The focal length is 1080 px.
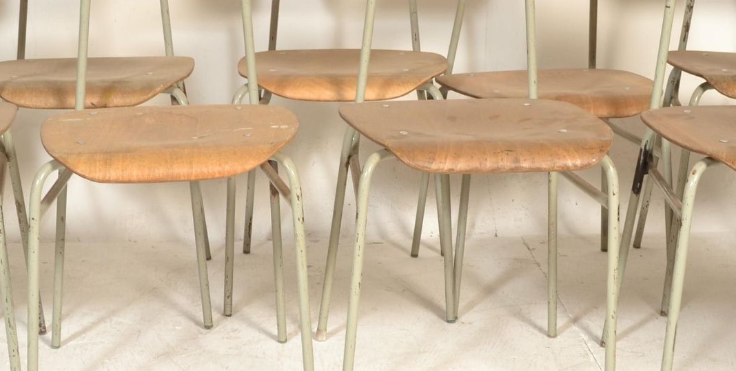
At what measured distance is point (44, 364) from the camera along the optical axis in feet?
7.31

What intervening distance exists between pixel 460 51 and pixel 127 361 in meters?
1.37

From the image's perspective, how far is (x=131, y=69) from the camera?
2.50m

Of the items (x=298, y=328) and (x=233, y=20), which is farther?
(x=233, y=20)

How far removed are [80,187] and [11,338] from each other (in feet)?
4.08

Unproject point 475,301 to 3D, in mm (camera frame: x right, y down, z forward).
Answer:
(257, 278, 2616)

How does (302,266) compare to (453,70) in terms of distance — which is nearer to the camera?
(302,266)

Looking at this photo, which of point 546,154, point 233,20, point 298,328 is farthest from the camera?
point 233,20

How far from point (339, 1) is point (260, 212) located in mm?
645

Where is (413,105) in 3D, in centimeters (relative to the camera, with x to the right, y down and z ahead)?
(9, -16, 213)

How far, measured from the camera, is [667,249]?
2579mm

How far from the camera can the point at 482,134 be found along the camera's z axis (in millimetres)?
1913

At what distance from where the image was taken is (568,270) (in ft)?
9.44

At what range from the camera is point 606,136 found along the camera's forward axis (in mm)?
1909

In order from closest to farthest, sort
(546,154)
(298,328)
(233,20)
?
(546,154), (298,328), (233,20)

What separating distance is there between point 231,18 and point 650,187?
121 centimetres

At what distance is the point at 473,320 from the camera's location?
8.20ft

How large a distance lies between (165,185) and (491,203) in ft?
3.10

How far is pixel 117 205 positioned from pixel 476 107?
53.1 inches

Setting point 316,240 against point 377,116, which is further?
point 316,240

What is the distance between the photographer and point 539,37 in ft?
10.2

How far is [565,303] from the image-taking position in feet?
8.62

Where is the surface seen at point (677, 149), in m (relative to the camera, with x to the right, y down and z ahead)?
(0.86, -0.10, 3.07)
